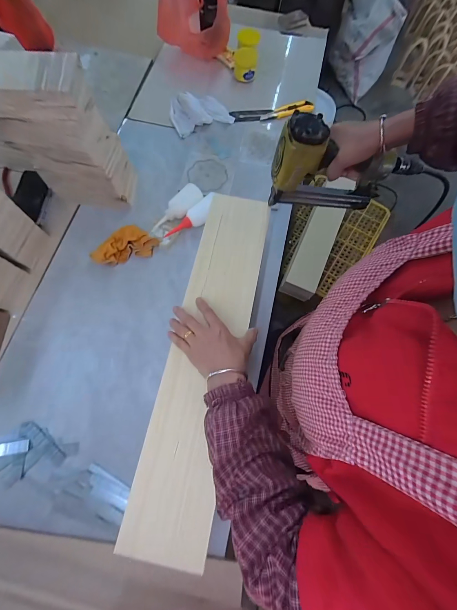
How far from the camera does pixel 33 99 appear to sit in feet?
1.562

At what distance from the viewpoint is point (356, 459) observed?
0.633 feet

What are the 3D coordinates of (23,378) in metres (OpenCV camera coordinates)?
(-0.458, 0.164, 0.581)

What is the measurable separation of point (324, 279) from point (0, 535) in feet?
3.897

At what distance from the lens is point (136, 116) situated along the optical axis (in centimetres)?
86.5

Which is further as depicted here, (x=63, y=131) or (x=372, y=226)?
(x=372, y=226)

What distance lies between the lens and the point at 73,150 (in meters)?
0.561

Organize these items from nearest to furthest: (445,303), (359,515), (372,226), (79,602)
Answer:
(359,515) < (445,303) < (79,602) < (372,226)

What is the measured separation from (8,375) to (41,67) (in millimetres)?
613

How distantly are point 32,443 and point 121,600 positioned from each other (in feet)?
1.096

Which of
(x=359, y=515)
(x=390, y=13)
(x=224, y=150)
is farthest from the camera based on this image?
(x=390, y=13)

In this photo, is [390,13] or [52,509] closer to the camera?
[52,509]

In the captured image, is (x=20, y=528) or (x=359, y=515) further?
(x=20, y=528)

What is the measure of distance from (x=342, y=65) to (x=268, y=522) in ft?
8.597

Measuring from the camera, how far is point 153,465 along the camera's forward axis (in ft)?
1.231

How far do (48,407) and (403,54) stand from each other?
9.780 feet

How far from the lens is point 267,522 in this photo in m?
0.241

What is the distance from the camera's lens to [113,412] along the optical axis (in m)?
0.582

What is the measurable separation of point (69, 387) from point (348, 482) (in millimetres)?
595

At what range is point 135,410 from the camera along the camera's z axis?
58.3 centimetres

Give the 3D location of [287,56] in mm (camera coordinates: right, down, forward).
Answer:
(232, -976, 1023)

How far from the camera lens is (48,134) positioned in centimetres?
53.5

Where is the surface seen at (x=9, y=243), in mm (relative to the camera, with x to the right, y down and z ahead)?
(-515, -144, 613)
